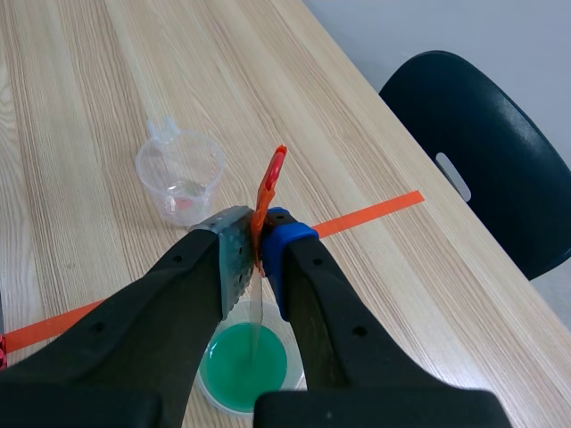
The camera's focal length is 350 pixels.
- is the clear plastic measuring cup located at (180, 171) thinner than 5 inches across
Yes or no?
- yes
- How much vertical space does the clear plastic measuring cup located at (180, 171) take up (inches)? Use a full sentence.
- The clear plastic measuring cup located at (180, 171) stands 3.3 inches high.
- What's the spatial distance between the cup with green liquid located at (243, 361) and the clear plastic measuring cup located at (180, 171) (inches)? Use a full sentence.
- A string stretched from the cup with green liquid located at (243, 361) to the clear plastic measuring cup located at (180, 171) would measure 10.0 inches.
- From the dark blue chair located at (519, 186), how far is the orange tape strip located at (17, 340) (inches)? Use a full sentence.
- Measured in 3D, the distance from the dark blue chair located at (519, 186) to the orange tape strip located at (17, 340) is 26.2 inches.
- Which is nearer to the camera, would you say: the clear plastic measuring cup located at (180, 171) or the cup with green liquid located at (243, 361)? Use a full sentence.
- Between the clear plastic measuring cup located at (180, 171) and the cup with green liquid located at (243, 361), the one more in the foreground is the cup with green liquid.
